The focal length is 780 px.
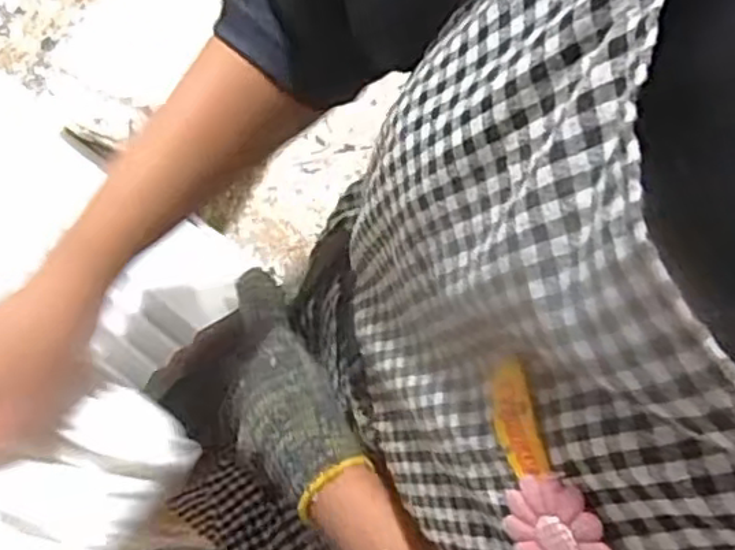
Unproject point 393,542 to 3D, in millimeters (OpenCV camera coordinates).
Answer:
(10, 131, 399)

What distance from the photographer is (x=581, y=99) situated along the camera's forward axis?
21.6 centimetres

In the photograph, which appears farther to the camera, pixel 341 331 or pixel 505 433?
pixel 341 331

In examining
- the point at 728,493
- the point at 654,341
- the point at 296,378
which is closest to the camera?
the point at 654,341

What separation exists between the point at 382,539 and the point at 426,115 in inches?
8.73

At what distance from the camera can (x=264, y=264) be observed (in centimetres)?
54.9

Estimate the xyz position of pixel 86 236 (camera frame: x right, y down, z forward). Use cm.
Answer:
(-12.8, -1.8, 33.6)

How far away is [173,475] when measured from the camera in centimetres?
33.1

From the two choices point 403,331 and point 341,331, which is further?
point 341,331

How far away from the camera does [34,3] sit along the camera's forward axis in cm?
59.9

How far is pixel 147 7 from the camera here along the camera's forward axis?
51.2cm

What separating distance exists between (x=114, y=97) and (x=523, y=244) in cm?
33.9

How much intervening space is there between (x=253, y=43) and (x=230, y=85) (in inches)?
0.95

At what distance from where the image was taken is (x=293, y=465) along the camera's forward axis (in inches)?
16.47

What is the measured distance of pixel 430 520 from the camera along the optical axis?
0.350 m

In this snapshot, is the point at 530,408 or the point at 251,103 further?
the point at 251,103

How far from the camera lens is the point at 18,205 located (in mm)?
536

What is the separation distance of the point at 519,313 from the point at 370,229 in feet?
0.367

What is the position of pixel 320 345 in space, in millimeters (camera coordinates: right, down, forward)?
(-31, 43, 481)

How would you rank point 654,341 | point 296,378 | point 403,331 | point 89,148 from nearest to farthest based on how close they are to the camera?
point 654,341, point 403,331, point 296,378, point 89,148

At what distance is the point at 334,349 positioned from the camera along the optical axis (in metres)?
0.472

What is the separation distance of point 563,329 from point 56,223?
17.26 inches
